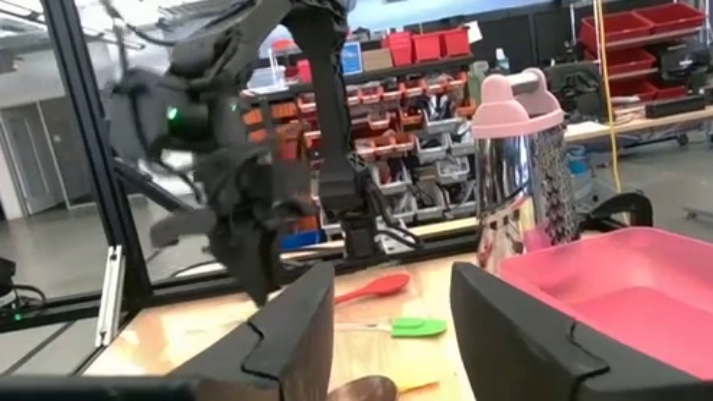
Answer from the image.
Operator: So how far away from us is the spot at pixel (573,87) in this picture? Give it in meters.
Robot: 2.899 meters.
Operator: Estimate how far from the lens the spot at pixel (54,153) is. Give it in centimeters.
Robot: 479.5 centimeters.
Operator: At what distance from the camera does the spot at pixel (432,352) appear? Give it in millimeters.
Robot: 468 millimeters.
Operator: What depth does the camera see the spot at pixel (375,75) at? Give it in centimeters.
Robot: 220.3 centimeters.
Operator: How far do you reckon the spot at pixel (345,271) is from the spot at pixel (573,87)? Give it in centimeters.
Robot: 269.7 centimeters.
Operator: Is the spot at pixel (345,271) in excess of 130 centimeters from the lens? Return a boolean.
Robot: False
